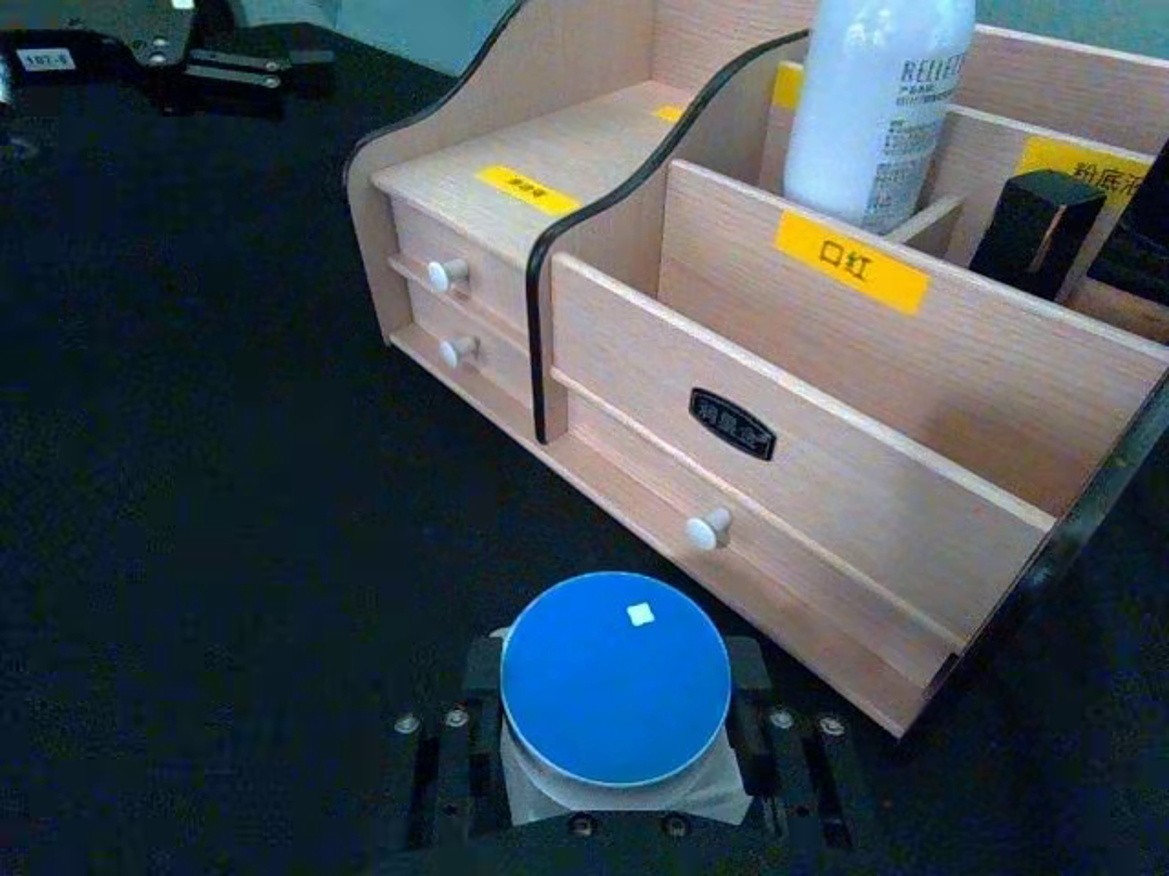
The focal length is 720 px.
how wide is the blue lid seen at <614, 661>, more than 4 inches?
No.
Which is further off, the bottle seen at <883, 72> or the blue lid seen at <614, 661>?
The bottle.
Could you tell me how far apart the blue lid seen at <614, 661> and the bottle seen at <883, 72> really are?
Approx. 174 millimeters.
